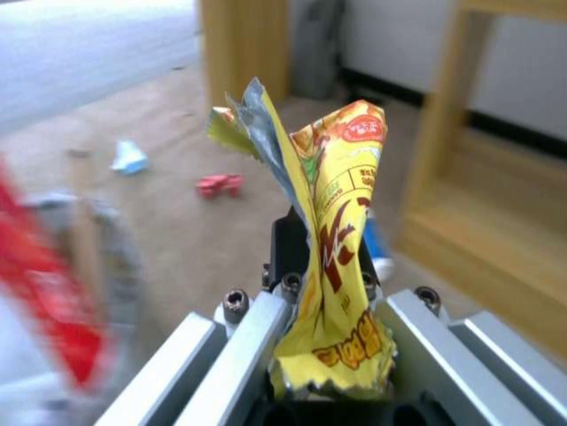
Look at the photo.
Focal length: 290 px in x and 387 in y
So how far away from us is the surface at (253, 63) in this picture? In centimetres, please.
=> 103.6cm
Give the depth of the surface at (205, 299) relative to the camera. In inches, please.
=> 23.2in
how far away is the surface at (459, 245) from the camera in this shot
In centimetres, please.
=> 54.9cm
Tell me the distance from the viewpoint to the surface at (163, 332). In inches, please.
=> 21.4in
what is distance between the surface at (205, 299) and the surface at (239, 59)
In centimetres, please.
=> 65.8cm
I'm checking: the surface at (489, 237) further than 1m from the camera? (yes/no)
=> no
